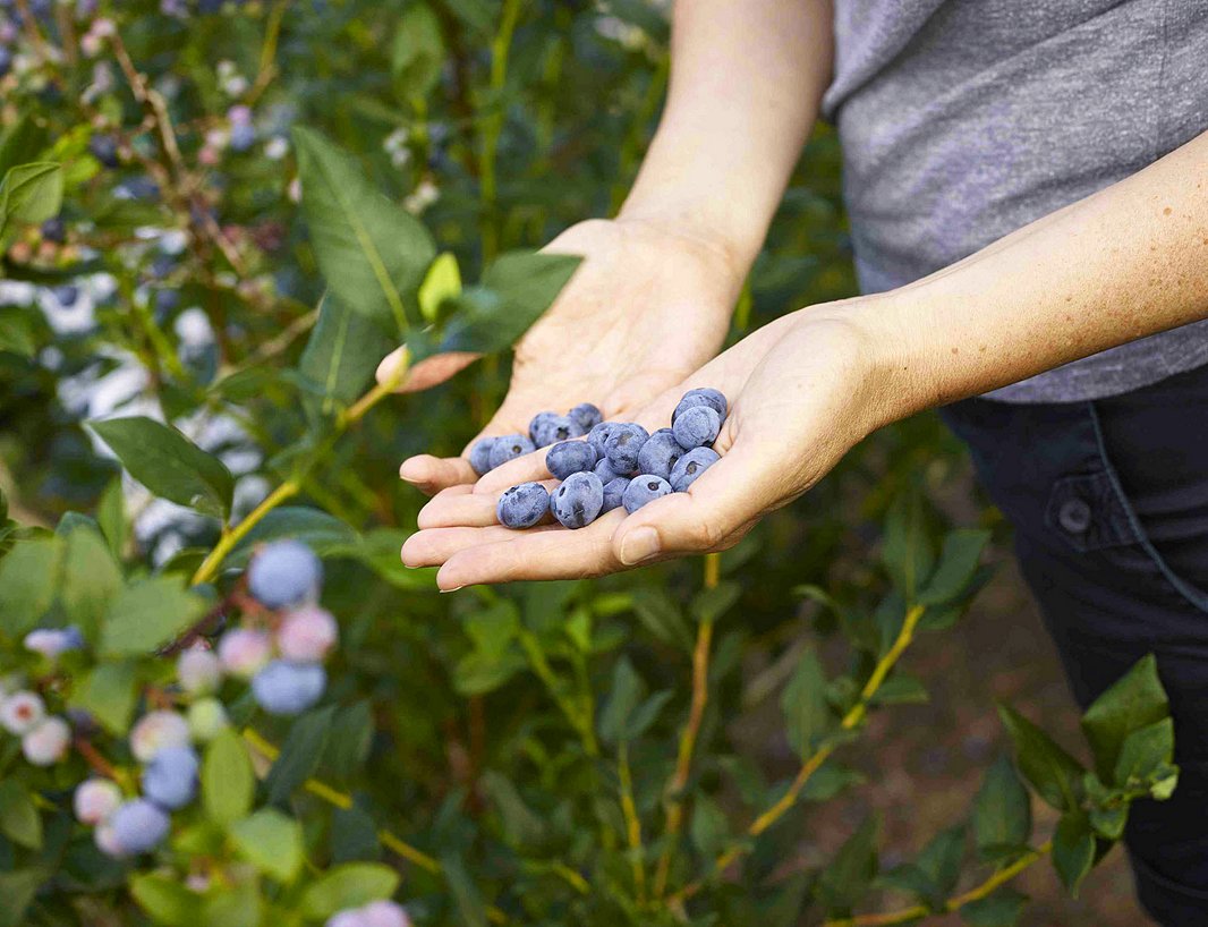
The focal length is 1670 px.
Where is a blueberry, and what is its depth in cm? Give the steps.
Position in the image: (285, 575)
Edge pixels: (248, 585), (321, 562)
Span in pixels = sqrt((321 - 248)^2 + (585 - 562)^2) = 77 px
Actual span: about 1.6 cm
Distance from the camera = focal length * actual span / span in pixels = 1670 * 1.6 / 77 = 34.7 cm
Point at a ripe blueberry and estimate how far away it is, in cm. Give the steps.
Position in the image: (288, 687)
Edge pixels: (252, 692), (326, 680)
Span in pixels = sqrt((326 - 252)^2 + (692 - 680)^2) = 75 px
Actual span: about 1.6 cm
Distance from the camera = focal length * actual span / span in pixels = 1670 * 1.6 / 75 = 35.6 cm
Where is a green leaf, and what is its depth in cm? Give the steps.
Position in the image: (362, 234)
Edge pixels: (298, 127), (409, 323)
Span in pixels = sqrt((409 - 298)^2 + (323 - 127)^2) = 225 px
Actual span: about 5.5 cm
Distance from the camera = focal length * actual span / span in pixels = 1670 * 5.5 / 225 = 40.8 cm
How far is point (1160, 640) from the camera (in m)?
0.546
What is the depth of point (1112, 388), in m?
0.546
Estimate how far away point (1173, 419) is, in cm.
53.4
